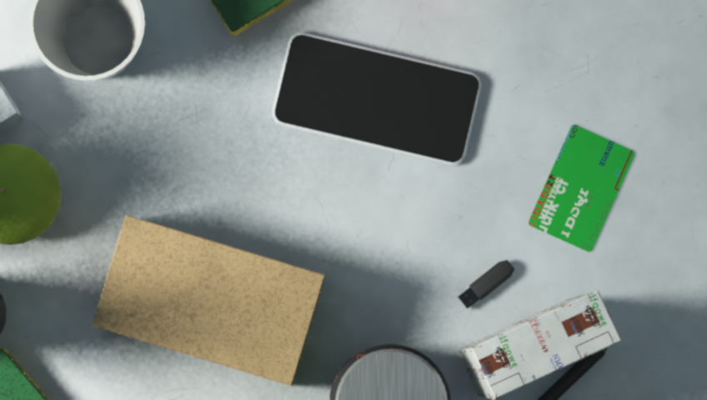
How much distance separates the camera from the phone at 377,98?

1.94 metres from the camera.

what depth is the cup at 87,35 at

It's 1.94 metres away.

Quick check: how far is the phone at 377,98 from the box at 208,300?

Close to 0.21 metres.

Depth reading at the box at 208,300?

Depth: 1.86 metres.

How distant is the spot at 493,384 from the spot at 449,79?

Straight line: 0.29 metres.

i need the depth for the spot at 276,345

The depth is 1.86 metres.

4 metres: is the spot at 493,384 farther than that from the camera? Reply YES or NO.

NO

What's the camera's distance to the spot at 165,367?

Estimated at 1.93 metres.

